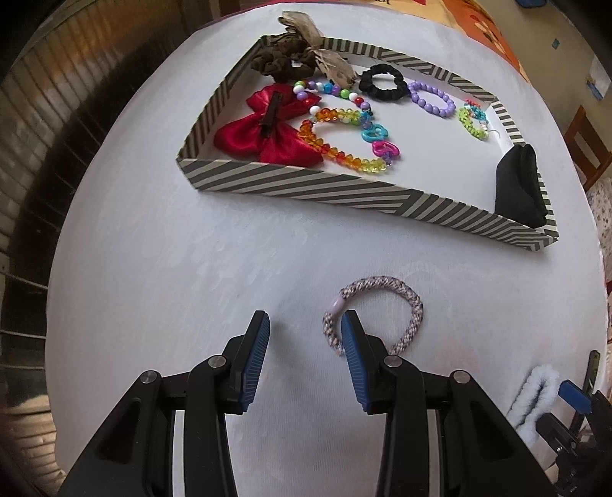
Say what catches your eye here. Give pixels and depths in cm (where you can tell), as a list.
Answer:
- black pouch [518, 187]
- pink-and-grey braided bracelet [398, 302]
- red bow [268, 132]: 15.4 cm
- striped tray [306, 185]: 13.7 cm

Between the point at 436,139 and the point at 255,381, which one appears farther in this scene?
the point at 436,139

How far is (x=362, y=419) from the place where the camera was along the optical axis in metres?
0.117

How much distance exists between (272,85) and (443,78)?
8.93 inches

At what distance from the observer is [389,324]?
0.444ft

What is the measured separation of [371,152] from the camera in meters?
0.173

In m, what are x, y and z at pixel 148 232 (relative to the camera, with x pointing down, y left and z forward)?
(-0.018, 0.116, 0.145)

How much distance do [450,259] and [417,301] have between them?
0.156 ft

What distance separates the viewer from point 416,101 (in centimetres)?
20.0

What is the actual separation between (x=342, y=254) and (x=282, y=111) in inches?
4.91

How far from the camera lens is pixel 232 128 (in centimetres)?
15.7

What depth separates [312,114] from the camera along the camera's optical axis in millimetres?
177

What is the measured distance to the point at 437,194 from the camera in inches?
6.54

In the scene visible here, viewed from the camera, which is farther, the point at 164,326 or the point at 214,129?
the point at 214,129

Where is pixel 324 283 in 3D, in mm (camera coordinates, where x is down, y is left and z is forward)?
(16, -11, 141)

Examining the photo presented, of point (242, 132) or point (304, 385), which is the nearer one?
point (304, 385)

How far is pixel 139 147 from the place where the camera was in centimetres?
16.8

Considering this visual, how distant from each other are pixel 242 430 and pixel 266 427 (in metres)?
0.015
